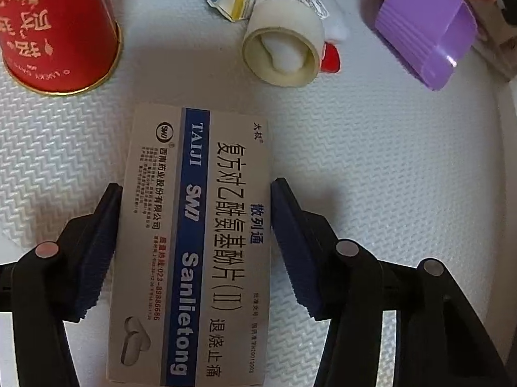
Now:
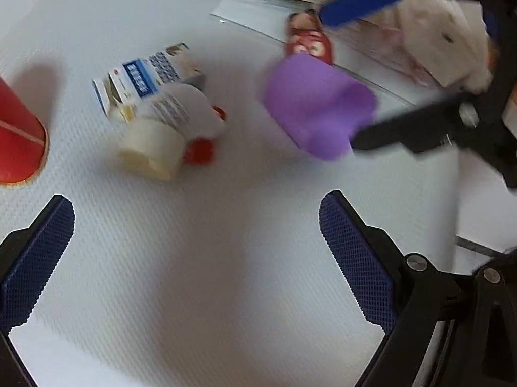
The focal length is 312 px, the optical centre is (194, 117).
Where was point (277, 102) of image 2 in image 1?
[399, 14]
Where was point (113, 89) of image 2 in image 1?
out of view
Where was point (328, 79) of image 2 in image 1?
out of view
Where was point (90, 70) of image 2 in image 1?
out of view
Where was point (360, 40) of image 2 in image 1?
out of view
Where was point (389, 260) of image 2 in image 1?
on the gripper
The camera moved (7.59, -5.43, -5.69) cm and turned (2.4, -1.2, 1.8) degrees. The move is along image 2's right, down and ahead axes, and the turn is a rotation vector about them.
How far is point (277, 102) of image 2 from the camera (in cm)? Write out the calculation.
Match in image 1: (399, 14)
Lens distortion: too large to triangulate
Estimated depth ≈ 22.1 cm
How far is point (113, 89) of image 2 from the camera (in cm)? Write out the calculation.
Match in image 1: out of view, so can't triangulate
Estimated depth ≈ 22.3 cm
